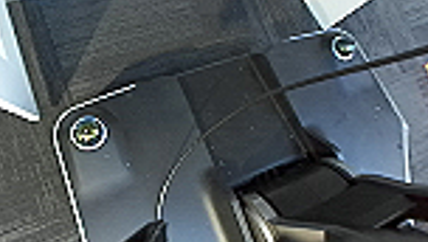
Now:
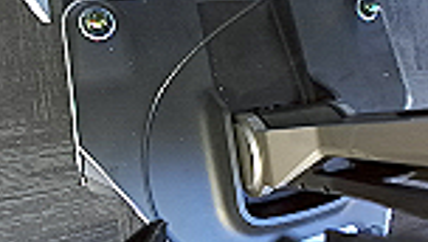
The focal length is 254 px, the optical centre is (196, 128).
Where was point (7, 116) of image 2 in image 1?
[12, 218]
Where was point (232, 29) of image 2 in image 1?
[219, 96]
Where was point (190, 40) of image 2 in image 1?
[182, 123]
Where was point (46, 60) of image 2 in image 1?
[41, 152]
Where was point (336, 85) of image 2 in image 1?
[331, 136]
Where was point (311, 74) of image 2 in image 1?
[305, 128]
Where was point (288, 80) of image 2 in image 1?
[284, 135]
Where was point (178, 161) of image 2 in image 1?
out of view
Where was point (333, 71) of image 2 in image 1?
[325, 118]
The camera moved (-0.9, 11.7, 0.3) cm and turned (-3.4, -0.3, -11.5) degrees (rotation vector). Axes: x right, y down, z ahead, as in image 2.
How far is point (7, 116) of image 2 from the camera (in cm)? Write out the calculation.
Same point in image 1: (12, 218)
Lens distortion: small
Corrected for the turn = (12, 218) rotated by (3.4, 0.3, 11.5) degrees = (4, 164)
Shift in y = 164 - 116 = 48 px
Pixels from centre = 164 - 128 = 36 px
Depth = (focal length * move down - pixels from centre * move ahead) / shift = (254 * 11.7 - 36 * 0.3) / 48 = (2971.8 - 10.8) / 48 = 2961 / 48 = 61.7 cm
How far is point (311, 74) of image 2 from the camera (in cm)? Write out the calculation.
Same point in image 1: (305, 128)
Lens distortion: small
Corrected for the turn = (305, 128) rotated by (3.4, 0.3, 11.5) degrees = (306, 135)
Shift in y = 135 - 74 = 61 px
Pixels from centre = 135 - 128 = 7 px
Depth = (focal length * move down - pixels from centre * move ahead) / shift = (254 * 11.7 - 7 * 0.3) / 61 = (2971.8 - 2.1) / 61 = 2969.7 / 61 = 48.7 cm
